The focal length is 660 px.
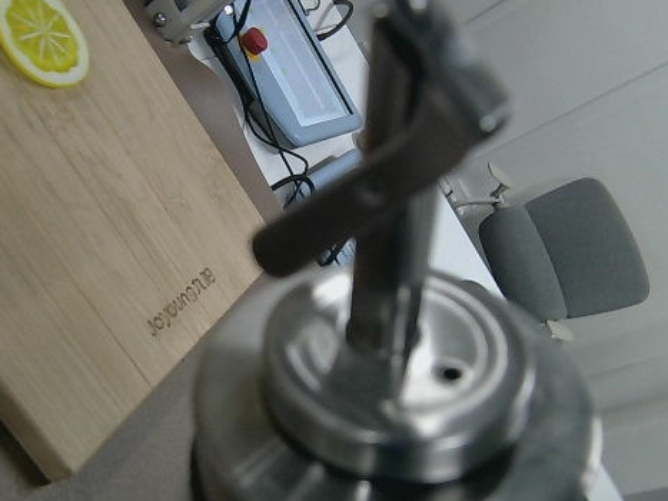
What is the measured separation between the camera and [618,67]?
2130 mm

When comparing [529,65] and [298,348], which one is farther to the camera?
[529,65]

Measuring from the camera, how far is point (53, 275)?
12.00 inches

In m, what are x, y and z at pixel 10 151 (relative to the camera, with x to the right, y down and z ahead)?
(-0.157, -0.048, 0.313)

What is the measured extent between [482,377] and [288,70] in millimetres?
723

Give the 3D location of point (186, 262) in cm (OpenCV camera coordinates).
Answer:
(-8.7, 0.7, 38.6)

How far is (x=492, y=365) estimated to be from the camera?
14.5 centimetres

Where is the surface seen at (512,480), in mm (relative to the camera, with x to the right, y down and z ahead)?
(36, 47, 137)

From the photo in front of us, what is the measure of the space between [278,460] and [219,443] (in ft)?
0.043

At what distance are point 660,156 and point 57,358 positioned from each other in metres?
2.239

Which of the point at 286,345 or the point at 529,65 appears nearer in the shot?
the point at 286,345

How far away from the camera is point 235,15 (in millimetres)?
758

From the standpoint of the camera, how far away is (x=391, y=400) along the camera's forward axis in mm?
135

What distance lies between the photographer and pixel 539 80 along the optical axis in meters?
2.214

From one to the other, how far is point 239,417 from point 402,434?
0.036m

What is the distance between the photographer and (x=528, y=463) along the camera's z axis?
5.51 inches

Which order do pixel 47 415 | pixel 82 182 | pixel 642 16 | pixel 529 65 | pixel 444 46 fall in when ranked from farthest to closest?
pixel 529 65, pixel 642 16, pixel 82 182, pixel 47 415, pixel 444 46

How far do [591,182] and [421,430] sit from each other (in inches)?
86.97

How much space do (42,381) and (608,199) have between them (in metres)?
2.121

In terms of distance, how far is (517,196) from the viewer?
7.693ft

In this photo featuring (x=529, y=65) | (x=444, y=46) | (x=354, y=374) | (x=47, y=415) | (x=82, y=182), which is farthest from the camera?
(x=529, y=65)

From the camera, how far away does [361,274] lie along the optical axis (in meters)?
0.138

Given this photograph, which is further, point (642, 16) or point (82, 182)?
point (642, 16)
